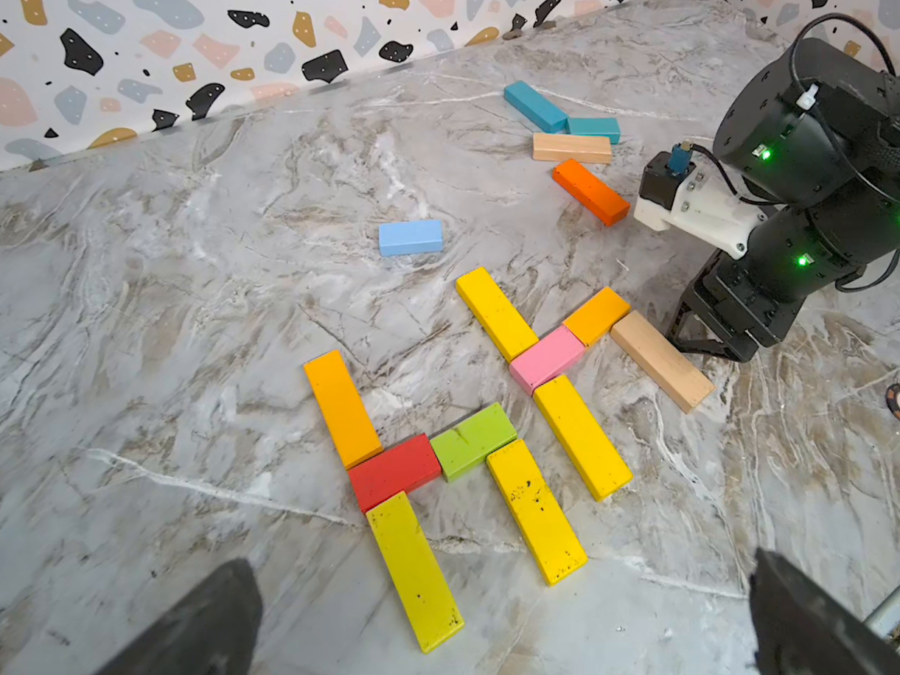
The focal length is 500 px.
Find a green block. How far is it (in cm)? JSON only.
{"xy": [464, 446], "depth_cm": 36.5}
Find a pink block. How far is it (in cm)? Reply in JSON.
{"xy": [547, 360], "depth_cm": 40.5}
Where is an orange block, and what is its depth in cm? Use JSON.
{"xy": [577, 179], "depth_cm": 53.1}
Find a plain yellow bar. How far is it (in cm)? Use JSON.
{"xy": [410, 560], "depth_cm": 32.1}
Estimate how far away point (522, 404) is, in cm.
39.9
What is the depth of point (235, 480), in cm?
35.6
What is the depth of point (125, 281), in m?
0.45
